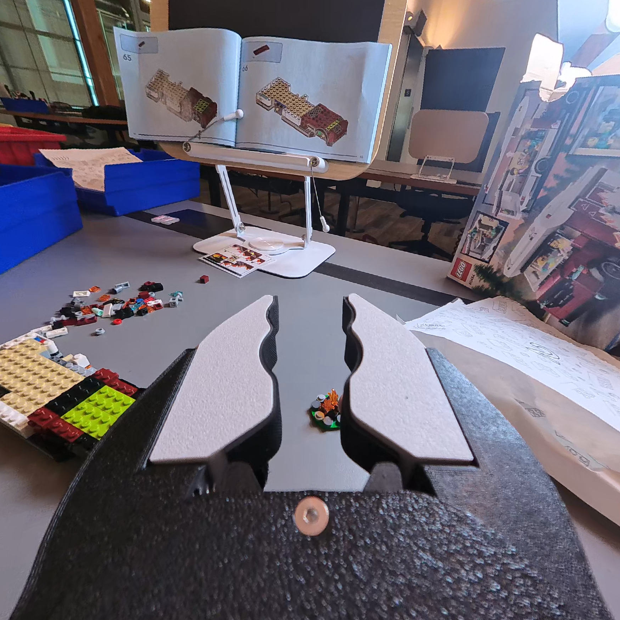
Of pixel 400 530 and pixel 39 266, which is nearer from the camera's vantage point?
pixel 400 530

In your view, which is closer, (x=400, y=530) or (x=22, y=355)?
(x=400, y=530)

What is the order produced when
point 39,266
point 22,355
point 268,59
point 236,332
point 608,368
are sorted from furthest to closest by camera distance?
point 39,266 → point 268,59 → point 608,368 → point 22,355 → point 236,332

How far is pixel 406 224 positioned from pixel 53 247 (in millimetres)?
3536

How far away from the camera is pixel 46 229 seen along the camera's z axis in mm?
460

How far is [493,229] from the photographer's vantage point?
404 millimetres

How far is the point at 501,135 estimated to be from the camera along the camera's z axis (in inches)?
14.81

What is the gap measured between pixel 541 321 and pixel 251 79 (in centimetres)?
49.0

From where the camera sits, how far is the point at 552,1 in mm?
3969

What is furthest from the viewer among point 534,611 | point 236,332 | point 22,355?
point 22,355

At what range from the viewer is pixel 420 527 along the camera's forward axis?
4.7cm

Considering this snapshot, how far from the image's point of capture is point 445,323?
28.8 cm

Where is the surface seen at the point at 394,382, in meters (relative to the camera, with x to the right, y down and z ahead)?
(0.024, 0.021, 0.080)

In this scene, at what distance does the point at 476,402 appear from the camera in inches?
2.91

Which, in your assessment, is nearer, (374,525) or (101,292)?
(374,525)

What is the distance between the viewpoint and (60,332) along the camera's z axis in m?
0.29

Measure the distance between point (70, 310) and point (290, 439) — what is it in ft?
0.98

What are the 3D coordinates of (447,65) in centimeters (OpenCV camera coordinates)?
(59.0, -104.1, 124.1)

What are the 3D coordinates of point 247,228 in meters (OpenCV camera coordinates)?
(-0.130, -0.171, 0.606)

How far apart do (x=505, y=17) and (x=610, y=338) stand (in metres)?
6.38

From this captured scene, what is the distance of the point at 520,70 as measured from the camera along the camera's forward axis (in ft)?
13.86

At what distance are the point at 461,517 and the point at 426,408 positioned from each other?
0.03 meters

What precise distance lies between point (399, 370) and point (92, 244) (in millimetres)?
588
